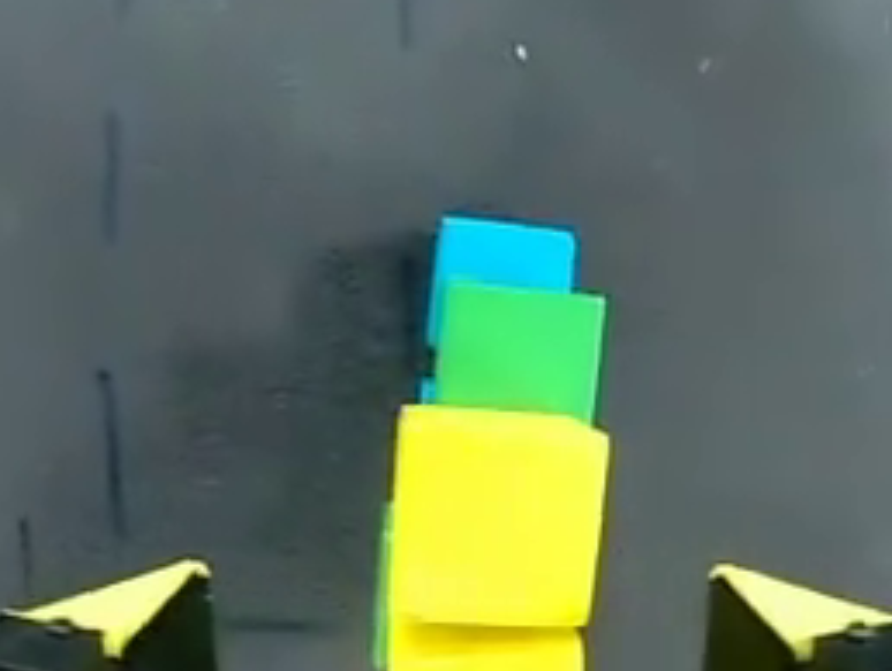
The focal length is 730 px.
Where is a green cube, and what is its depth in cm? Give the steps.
Location: (516, 347)
Endpoints: (442, 341), (600, 359)
Size in the image = √((600 − 442)² + (359 − 341)²) = 159 px
True size ≈ 3.0 cm
Depth = focal length × true size / size in the image = 730 × 3.0 / 159 = 13.8 cm
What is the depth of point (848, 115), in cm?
20.1
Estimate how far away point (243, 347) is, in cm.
18.7
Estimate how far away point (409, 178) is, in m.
0.191
